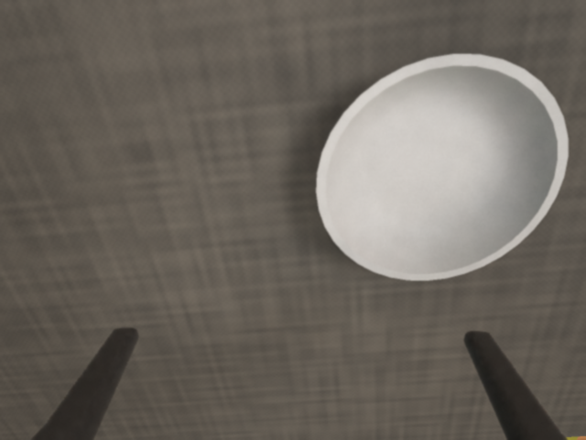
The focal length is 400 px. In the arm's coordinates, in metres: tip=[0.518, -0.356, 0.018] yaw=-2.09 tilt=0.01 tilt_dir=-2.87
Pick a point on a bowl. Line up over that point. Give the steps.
Bowl: pixel (442, 167)
Where the gripper would land: (299, 221)
Error right in the image ~ 0.050 m
Error up in the image ~ 0.025 m
Image right, in the arm's axes = (cos(yaw), sin(yaw)) = (cos(-2.09), sin(-2.09)) = (-0.496, -0.868)
Image up, in the arm's axes = (-sin(yaw), cos(yaw)) = (0.868, -0.496)
Move = error right * image right + error up * image up = 0.050 * (-0.496, -0.868) + 0.025 * (0.868, -0.496) = (-0.003, -0.056) m
Target = tip + move = (0.518, -0.356) + (-0.003, -0.056) = (0.515, -0.412) m
Length of the move = sqrt((-0.003)**2 + (-0.056)**2) = 0.056 m
Already lined up (within 0.02 m)? 0.056 >= 0.02, so no
